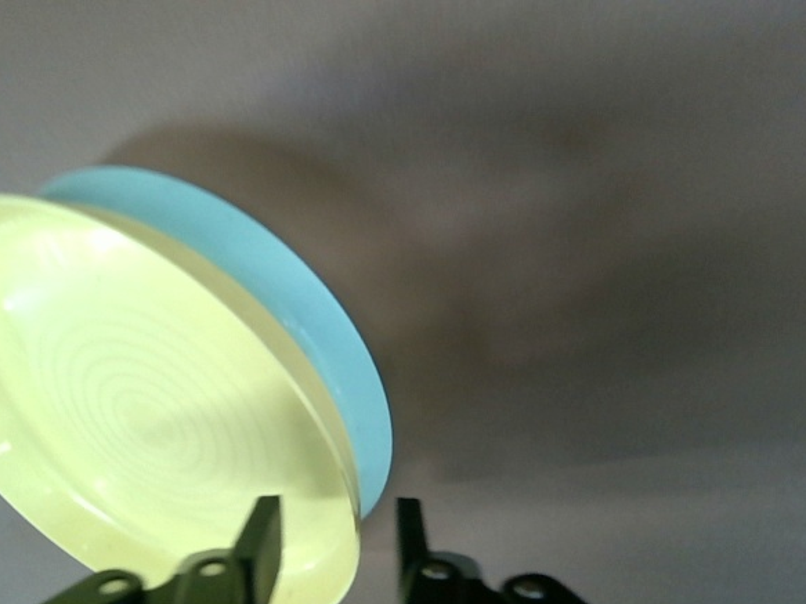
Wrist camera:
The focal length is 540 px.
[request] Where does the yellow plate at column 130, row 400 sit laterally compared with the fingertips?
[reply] Just about 0.08 meters left.
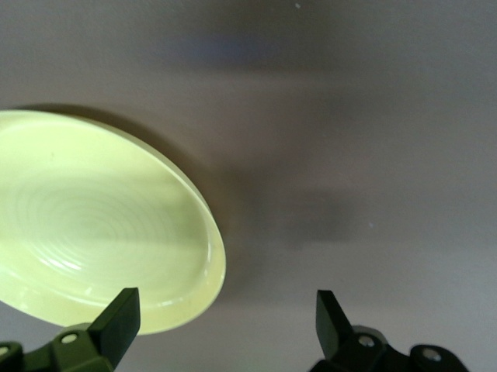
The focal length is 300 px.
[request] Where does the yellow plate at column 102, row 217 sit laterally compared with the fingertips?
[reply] Just about 0.09 meters left.
